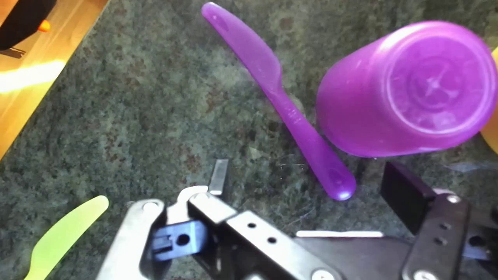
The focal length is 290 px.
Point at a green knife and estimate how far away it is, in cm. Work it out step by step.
Pixel: (64, 237)
Endpoints: (51, 226), (72, 245)
Size in the image = √((72 − 51)² + (245 − 226)²) = 28 px
True size ≈ 2.2 cm
Distance = focal length × true size / size in the image = 290 × 2.2 / 28 = 22.8 cm
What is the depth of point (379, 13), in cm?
20.4
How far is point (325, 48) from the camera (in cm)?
20.7
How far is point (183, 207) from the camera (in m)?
0.116
